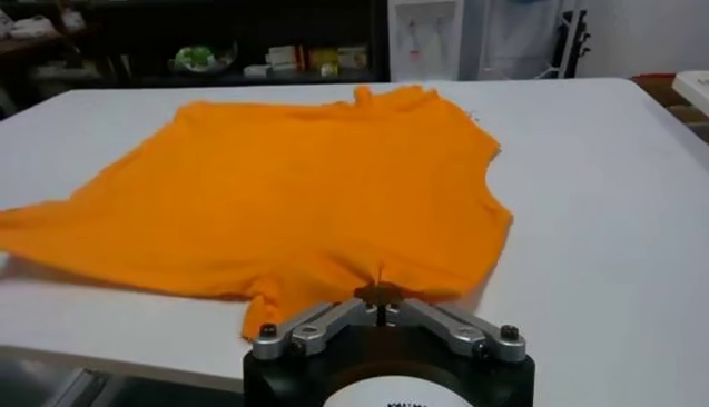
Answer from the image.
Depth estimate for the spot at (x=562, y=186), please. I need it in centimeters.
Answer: ~41.5cm
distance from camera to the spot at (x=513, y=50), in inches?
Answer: ~70.5in
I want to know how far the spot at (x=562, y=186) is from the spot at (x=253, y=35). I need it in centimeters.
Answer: ~196.6cm
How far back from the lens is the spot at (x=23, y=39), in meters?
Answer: ~1.548m
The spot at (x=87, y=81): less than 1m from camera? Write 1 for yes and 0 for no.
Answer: 0
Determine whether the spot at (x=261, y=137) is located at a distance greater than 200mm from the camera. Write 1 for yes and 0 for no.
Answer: 1
